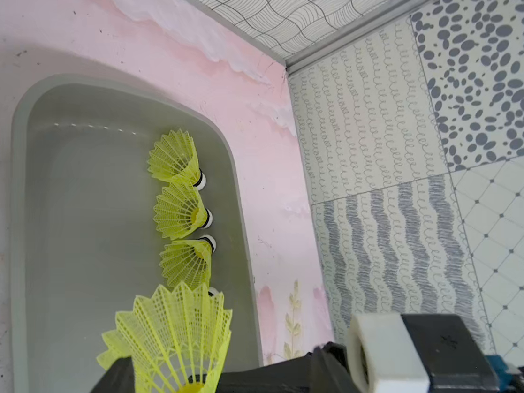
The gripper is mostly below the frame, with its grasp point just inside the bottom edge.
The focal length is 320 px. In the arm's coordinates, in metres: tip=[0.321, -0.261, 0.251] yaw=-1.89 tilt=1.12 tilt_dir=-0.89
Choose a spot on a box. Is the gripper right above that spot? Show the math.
Box: at (18, 215)
Going straight down, the gripper lands at: (23, 354)
Error right in the picture ≈ -0.022 m
Error up in the picture ≈ 0.082 m
Picture right, in the arm's axes = (cos(yaw), sin(yaw)) = (cos(-1.89), sin(-1.89)) = (-0.314, -0.949)
Picture up, in the arm's axes = (-sin(yaw), cos(yaw)) = (0.949, -0.314)
Move = error right · picture right + error up · picture up = -0.022 · (-0.314, -0.949) + 0.082 · (0.949, -0.314) = (0.085, -0.005) m
Goal = tip + move = (0.321, -0.261) + (0.085, -0.005) = (0.406, -0.266) m
Length of the move = √(0.085² + (-0.005)²) = 0.085 m
Lined up (within 0.02 m)? 0.085 ≥ 0.02, so no
